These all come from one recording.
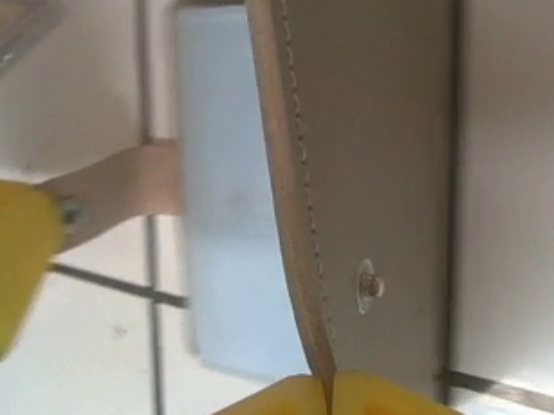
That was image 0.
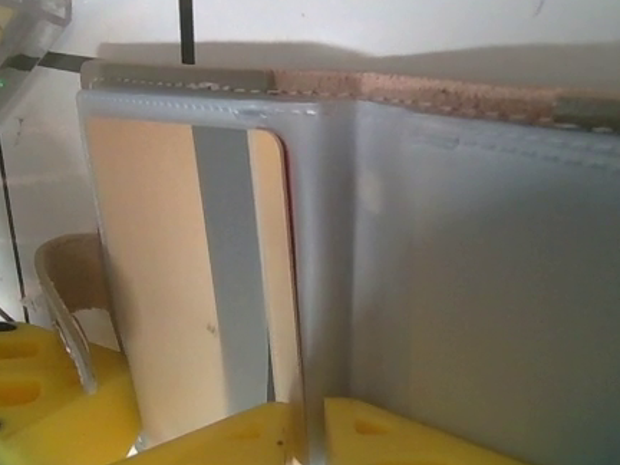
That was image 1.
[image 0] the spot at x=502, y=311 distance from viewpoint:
16 cm.
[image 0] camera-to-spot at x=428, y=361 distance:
16 cm.
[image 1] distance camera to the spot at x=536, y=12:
6 cm.
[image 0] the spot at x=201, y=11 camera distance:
18 cm.
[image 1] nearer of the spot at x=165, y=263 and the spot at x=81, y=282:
The spot at x=165, y=263.
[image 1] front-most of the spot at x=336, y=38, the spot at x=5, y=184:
The spot at x=336, y=38.
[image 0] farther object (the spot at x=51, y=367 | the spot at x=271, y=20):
The spot at x=51, y=367.
